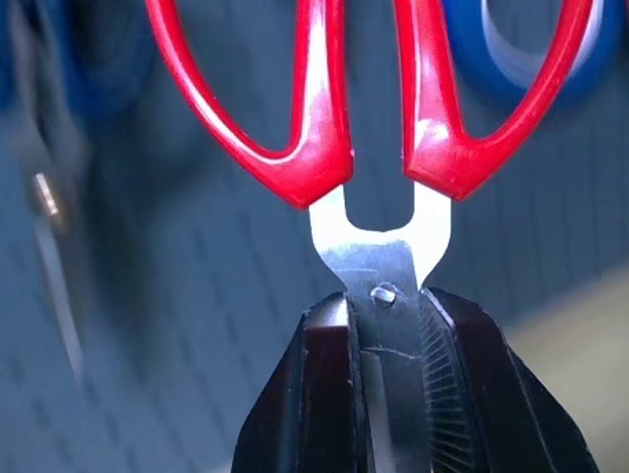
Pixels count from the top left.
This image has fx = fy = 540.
Compute the depth of pixel (238, 253) in camera coordinates.
Answer:
Pixel (238, 253) sits 11.3 inches from the camera.
More than 4 inches between the camera and pixel (7, 46)? (yes/no)
Answer:
Yes
Pixel (51, 388) is how far from pixel (206, 377)?
Answer:
The segment joining pixel (206, 377) and pixel (51, 388) has a length of 3.1 inches.
How far is pixel (486, 431) from me, looking through this camera?
Answer:
The image puts pixel (486, 431) at a depth of 2.5 inches.
5.5 inches: is pixel (51, 388) farther than that from the camera? (yes/no)
Answer:
Yes
Need depth of pixel (206, 377) from the camera.
Answer:
The camera sees pixel (206, 377) at a depth of 11.9 inches.
Work out how far pixel (326, 205) is from the camera's viewpoint.
Answer:
In this image, the depth of pixel (326, 205) is roughly 3.8 inches.
